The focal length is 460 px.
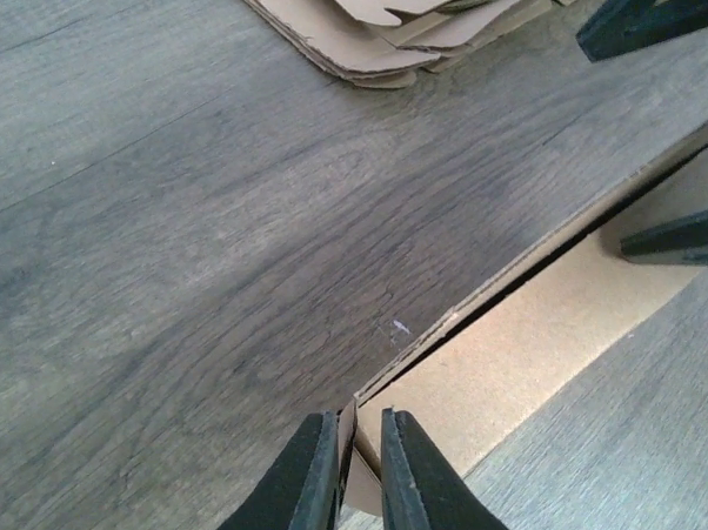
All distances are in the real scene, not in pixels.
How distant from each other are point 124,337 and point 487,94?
0.316m

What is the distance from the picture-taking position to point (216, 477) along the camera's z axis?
0.739 feet

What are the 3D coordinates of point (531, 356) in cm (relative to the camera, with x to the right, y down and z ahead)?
(4.9, 2.6, 12.7)

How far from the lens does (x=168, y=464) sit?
0.226m

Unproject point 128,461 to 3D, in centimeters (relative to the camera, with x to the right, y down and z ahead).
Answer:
(-11.2, 9.7, 22.5)

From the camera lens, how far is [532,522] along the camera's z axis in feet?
0.746

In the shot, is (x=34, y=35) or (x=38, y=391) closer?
(x=38, y=391)

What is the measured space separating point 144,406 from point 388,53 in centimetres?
30.3

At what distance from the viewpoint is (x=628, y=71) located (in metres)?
0.399

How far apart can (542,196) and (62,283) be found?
12.36 inches

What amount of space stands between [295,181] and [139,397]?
0.536 feet

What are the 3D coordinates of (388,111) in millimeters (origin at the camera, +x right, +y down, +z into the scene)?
(26, -117, 352)

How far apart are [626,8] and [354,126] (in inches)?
8.39

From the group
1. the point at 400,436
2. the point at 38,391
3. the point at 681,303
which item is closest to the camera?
the point at 400,436

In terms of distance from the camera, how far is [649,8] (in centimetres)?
15.0

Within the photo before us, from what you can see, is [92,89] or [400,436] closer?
[400,436]

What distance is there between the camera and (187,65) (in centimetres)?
35.7

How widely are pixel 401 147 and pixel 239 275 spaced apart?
0.492ft

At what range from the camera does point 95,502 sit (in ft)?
0.708

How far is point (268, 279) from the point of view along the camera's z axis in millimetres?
278

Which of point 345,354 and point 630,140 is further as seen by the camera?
point 630,140

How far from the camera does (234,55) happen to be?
1.202 ft

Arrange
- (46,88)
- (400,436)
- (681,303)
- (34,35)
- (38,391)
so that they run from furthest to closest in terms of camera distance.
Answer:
(34,35), (46,88), (681,303), (38,391), (400,436)
